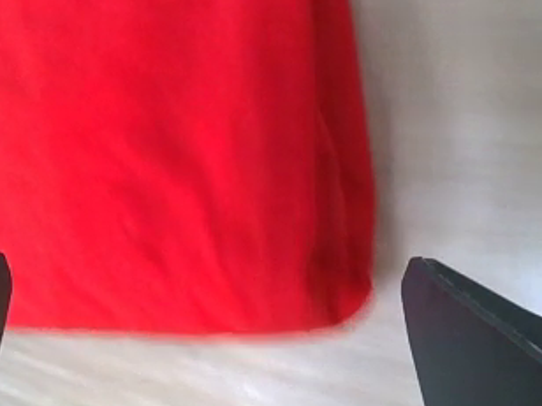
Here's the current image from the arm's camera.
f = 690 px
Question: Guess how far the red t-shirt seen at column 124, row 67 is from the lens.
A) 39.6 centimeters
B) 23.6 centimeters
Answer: B

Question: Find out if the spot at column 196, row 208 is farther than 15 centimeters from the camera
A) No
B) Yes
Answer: B

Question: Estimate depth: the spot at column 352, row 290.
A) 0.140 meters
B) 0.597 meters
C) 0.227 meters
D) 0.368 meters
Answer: C

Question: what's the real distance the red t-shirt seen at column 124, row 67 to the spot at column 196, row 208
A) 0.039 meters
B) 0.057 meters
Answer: B

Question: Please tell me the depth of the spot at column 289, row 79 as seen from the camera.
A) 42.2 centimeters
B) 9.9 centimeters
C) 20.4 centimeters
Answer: C

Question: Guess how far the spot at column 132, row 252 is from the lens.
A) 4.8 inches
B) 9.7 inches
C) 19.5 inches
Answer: B

